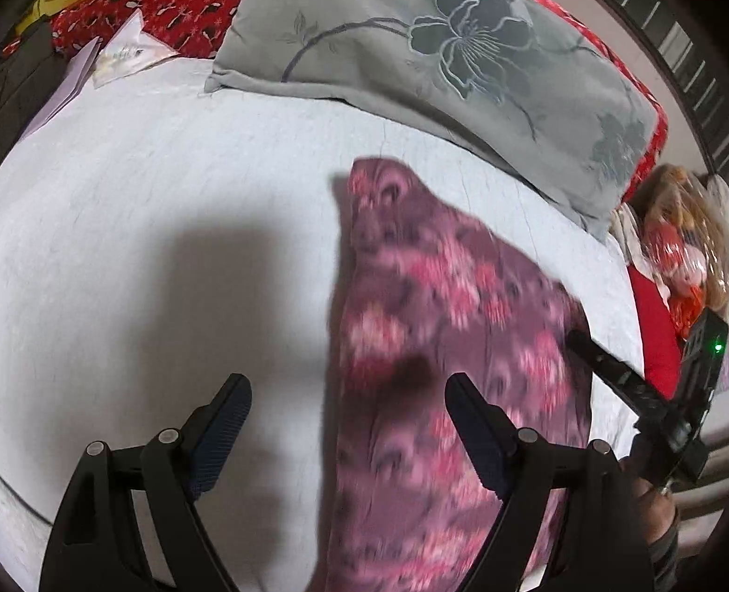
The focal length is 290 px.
Question: For this image, determine the depth of point (170, 310). Use inches.
Answer: 5.6 in

Question: So how much further back is the white bedspread @ (173, 204) than point (223, 401), then? Use inches.
Answer: 3.3 in

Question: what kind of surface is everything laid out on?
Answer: it looks like a bed or mattress with a plain white cover.

Question: Please compare point (559, 320) and point (237, 369) and say which is nearer to the camera.
Answer: point (237, 369)

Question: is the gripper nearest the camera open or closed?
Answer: open

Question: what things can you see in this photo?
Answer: there's a purple floral cloth, a grey pillow with a flower design, some red patterned fabric, a clear plastic bag with colourful things in it, and black grippers, one with a hand by it.

